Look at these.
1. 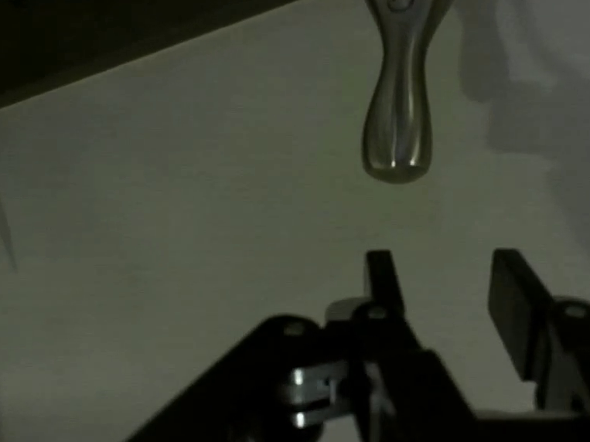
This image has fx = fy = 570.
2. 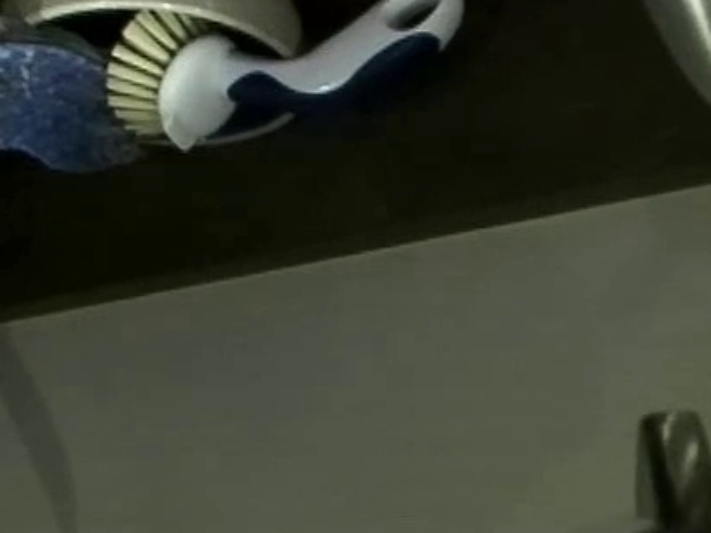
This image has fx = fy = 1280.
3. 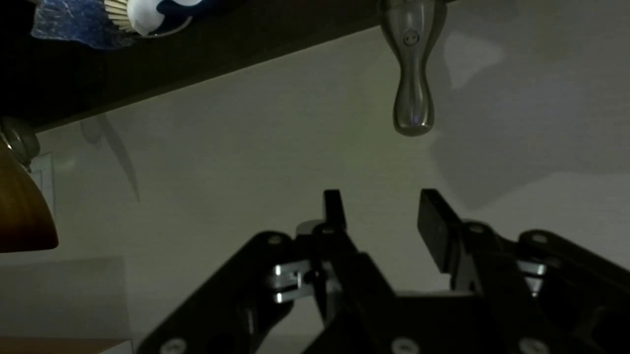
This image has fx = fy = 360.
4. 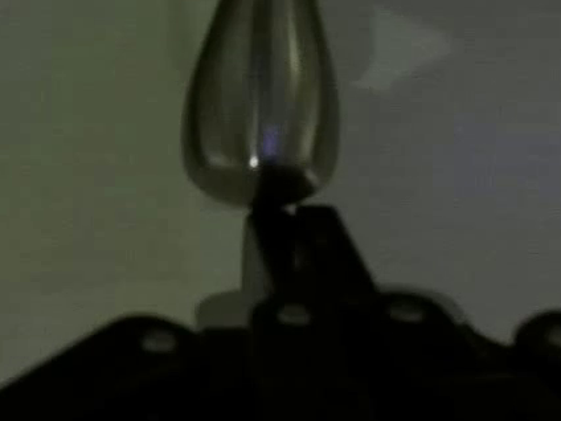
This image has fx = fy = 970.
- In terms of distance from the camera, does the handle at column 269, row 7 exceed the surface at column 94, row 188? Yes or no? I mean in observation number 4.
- No
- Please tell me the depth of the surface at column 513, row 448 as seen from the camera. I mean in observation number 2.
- Its depth is about 55.8cm.
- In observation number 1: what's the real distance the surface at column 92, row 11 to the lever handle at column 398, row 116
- Somewhere around 32.3cm.
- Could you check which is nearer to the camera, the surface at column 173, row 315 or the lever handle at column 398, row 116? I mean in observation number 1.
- Looks like the lever handle at column 398, row 116.
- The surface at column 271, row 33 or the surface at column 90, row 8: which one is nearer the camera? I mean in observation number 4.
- The surface at column 271, row 33 is nearer the lens.
